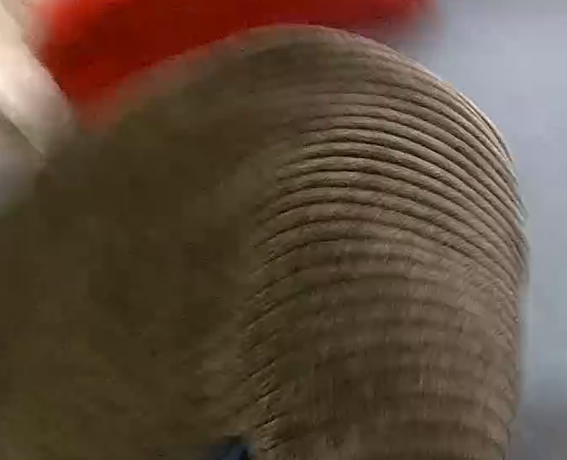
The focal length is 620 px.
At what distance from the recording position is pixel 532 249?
1.380ft

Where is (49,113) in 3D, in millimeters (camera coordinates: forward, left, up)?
(941, 369, 189)

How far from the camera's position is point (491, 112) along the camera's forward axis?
60.2 cm

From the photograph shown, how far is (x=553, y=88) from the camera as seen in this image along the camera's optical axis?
0.603m

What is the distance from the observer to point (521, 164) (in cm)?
51.2

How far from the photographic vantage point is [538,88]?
0.611 meters

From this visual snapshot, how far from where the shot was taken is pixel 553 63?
649 mm

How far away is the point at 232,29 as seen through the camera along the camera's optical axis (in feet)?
2.827

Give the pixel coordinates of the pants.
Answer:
(322, 267)

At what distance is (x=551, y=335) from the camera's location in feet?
1.159
